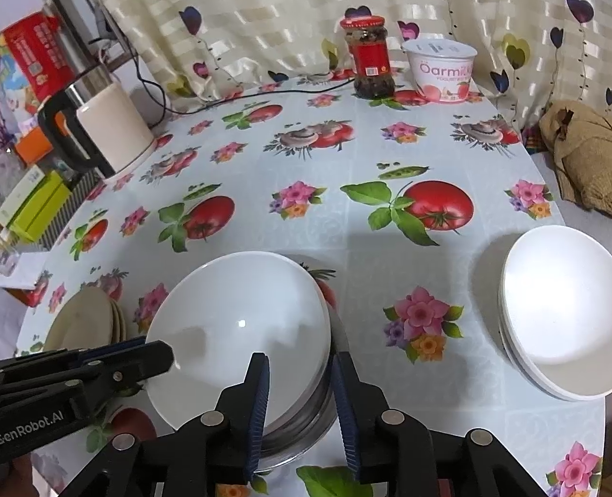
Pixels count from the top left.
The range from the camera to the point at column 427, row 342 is 18.3 cm.
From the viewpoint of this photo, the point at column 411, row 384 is 16.9 cm away.
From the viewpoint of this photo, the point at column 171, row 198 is 37.9 cm away.
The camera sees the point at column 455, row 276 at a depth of 20.8 cm.
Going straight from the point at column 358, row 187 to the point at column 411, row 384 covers 19.5 cm.
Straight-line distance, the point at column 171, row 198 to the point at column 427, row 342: 35.9 cm.
